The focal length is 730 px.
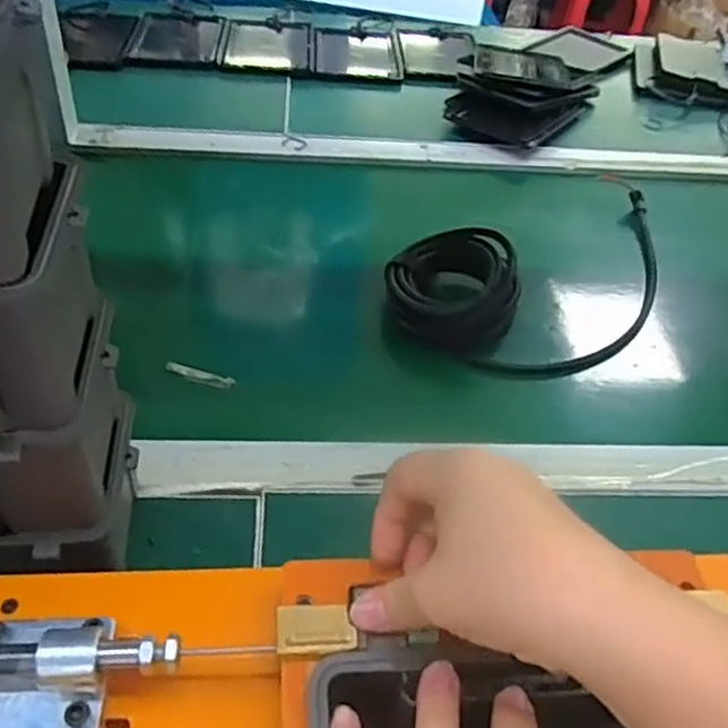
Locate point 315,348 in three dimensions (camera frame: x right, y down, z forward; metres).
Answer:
(-0.123, -0.039, 1.849)

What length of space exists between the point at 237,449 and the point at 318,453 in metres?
0.060

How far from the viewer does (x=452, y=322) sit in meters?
0.602

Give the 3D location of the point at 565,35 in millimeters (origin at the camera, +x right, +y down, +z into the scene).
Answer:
(296, -482, 1065)

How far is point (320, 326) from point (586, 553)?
161.2cm

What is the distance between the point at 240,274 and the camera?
1.695 m

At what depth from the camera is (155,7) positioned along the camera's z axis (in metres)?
1.018

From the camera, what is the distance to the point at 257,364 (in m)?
1.806

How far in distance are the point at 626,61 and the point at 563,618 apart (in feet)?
3.287

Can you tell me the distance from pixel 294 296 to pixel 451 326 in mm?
1226

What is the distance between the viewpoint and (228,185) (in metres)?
1.590

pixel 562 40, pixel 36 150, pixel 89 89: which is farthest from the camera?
pixel 562 40

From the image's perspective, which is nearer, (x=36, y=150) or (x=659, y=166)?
(x=36, y=150)

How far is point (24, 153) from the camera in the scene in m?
0.268

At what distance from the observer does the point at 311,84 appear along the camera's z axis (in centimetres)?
92.1

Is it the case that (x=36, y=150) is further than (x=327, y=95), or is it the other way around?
(x=327, y=95)

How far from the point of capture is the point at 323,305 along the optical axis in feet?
5.986

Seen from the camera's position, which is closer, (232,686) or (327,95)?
(232,686)

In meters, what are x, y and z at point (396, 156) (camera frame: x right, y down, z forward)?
(0.035, -0.228, 0.796)

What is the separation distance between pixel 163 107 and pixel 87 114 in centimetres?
9.0

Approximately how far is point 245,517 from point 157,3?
859 mm

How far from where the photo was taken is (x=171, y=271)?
1598 millimetres

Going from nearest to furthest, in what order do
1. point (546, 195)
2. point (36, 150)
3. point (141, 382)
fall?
point (36, 150), point (546, 195), point (141, 382)
